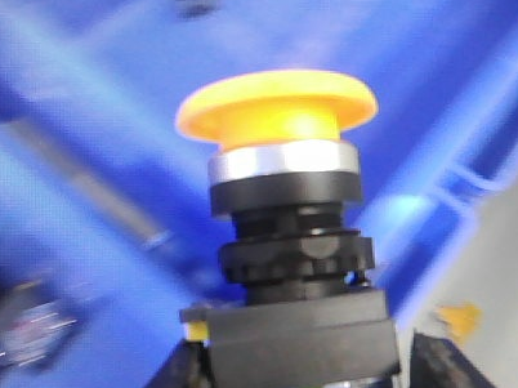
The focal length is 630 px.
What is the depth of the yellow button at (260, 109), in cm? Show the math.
Real span: about 3.8 cm
Edge pixels: (177, 118), (373, 97)
Apparent span = sqrt((373 - 177)^2 + (118 - 97)^2) = 197 px
Distance = focal length * real span / apparent span = 630 * 3.8 / 197 = 12.2 cm
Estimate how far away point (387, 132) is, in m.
0.460
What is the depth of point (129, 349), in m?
0.379
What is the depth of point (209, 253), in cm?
35.7
